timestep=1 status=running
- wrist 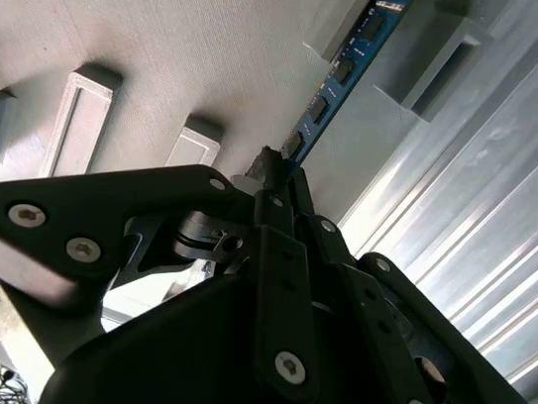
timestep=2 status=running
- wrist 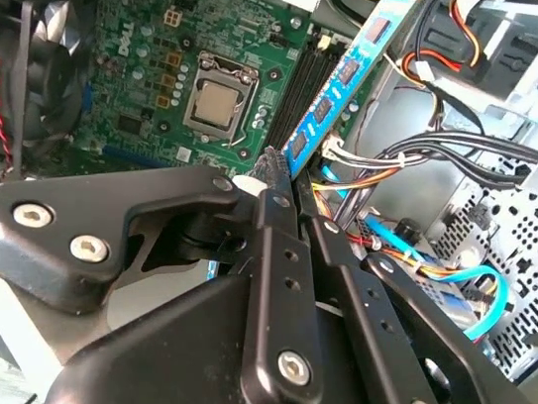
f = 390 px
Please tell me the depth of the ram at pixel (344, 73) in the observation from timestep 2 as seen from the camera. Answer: About 15.9 cm.
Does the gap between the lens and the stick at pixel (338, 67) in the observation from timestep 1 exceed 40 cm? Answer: No
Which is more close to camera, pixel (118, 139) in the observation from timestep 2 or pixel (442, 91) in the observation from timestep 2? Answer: Going with pixel (442, 91) in the observation from timestep 2.
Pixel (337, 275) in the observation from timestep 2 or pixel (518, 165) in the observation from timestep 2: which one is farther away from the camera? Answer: Pixel (518, 165) in the observation from timestep 2 is the more distant one.
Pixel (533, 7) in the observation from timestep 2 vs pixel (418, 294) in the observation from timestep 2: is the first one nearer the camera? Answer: No
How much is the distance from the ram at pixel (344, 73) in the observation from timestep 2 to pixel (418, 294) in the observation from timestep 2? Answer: Somewhere around 9.0 cm.
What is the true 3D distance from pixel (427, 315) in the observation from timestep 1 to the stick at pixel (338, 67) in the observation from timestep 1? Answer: Roughly 9.0 cm.
